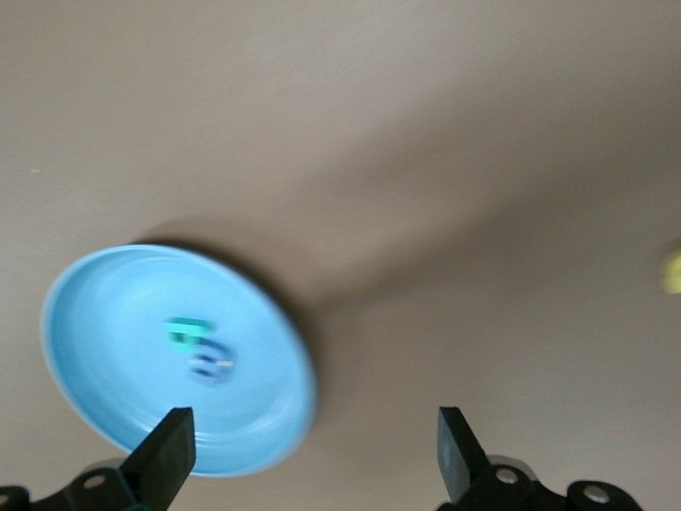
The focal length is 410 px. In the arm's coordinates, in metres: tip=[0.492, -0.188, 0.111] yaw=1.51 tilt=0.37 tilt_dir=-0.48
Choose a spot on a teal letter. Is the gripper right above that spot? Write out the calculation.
Teal letter: at (188, 332)
Where the gripper would land: (355, 281)
Error right in the picture ~ -0.119 m
Error up in the picture ~ -0.042 m
Picture right, in the arm's axes = (cos(yaw), sin(yaw)) = (cos(1.51), sin(1.51)) = (0.061, 0.998)
Picture up, in the arm's axes = (-sin(yaw), cos(yaw)) = (-0.998, 0.061)
Move = error right * picture right + error up * picture up = -0.119 * (0.061, 0.998) + (-0.042) * (-0.998, 0.061) = (0.035, -0.121) m
New position = tip + move = (0.492, -0.188) + (0.035, -0.121) = (0.527, -0.309) m
Distance to move = sqrt(0.035**2 + (-0.121)**2) = 0.126 m
Lined up (within 0.02 m)? 0.126 >= 0.02, so no
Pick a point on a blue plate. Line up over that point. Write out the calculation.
Blue plate: at (117, 319)
Where the gripper would land: (355, 281)
Error right in the picture ~ -0.178 m
Error up in the picture ~ -0.039 m
Picture right, in the arm's axes = (cos(yaw), sin(yaw)) = (cos(1.51), sin(1.51)) = (0.061, 0.998)
Picture up, in the arm's axes = (-sin(yaw), cos(yaw)) = (-0.998, 0.061)
Move = error right * picture right + error up * picture up = -0.178 * (0.061, 0.998) + (-0.039) * (-0.998, 0.061) = (0.028, -0.180) m
New position = tip + move = (0.492, -0.188) + (0.028, -0.180) = (0.520, -0.368) m
Distance to move = sqrt(0.028**2 + (-0.180)**2) = 0.182 m
Lined up to begin with (within 0.02 m)? 0.182 >= 0.02, so no
